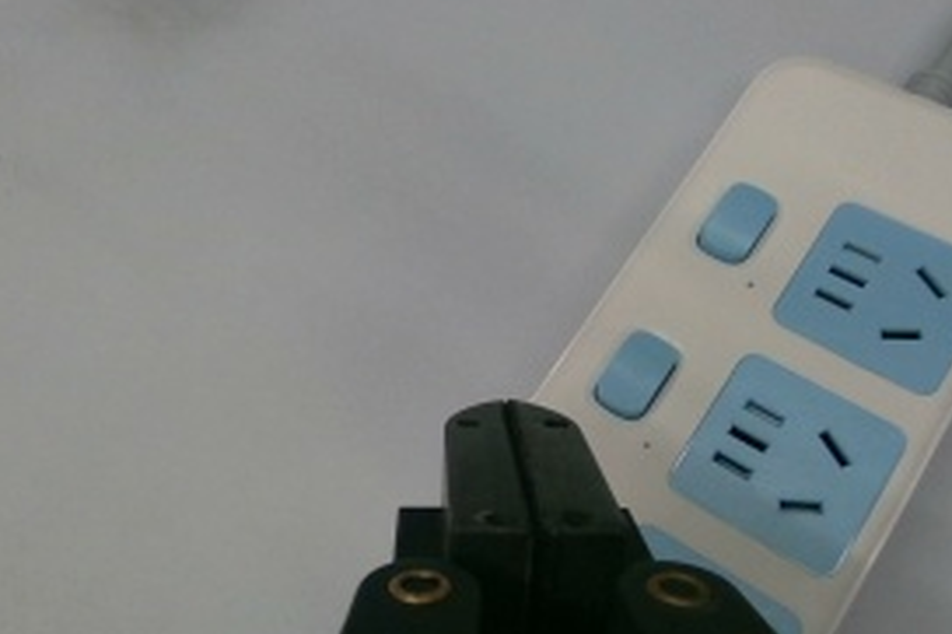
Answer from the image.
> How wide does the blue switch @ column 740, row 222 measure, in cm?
Edge to edge, the blue switch @ column 740, row 222 spans 1 centimeter.
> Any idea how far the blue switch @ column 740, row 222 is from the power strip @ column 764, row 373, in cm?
A straight line from the blue switch @ column 740, row 222 to the power strip @ column 764, row 373 would be 3 centimeters long.
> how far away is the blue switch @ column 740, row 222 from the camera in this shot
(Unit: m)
The distance from the camera to the blue switch @ column 740, row 222 is 0.16 meters.
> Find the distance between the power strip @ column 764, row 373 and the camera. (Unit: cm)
In this image, the depth of the power strip @ column 764, row 373 is roughly 15 centimeters.
